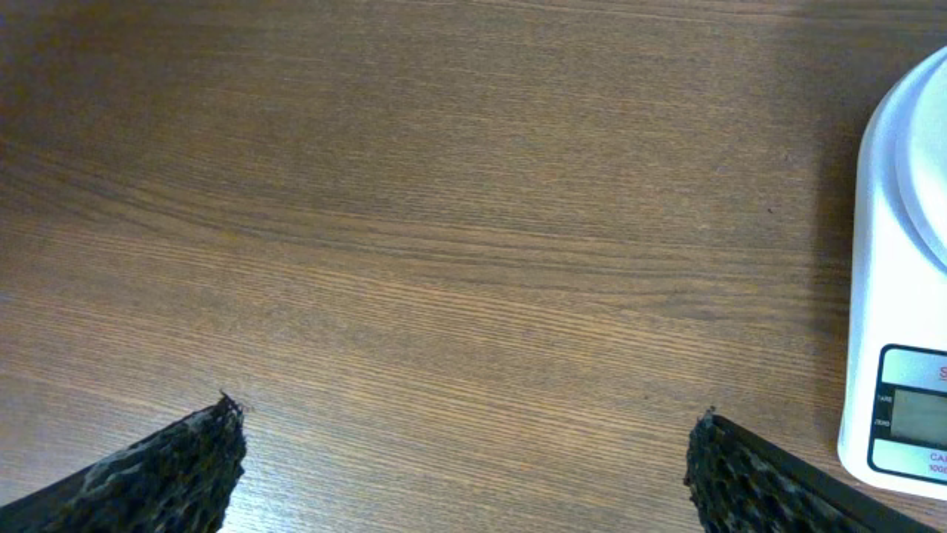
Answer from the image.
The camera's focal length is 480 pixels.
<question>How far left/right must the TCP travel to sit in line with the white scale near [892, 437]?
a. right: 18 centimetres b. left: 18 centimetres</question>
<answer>a</answer>
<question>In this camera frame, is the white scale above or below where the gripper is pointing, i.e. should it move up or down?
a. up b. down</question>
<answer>b</answer>
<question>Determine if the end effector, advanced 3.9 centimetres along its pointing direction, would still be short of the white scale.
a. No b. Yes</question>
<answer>b</answer>
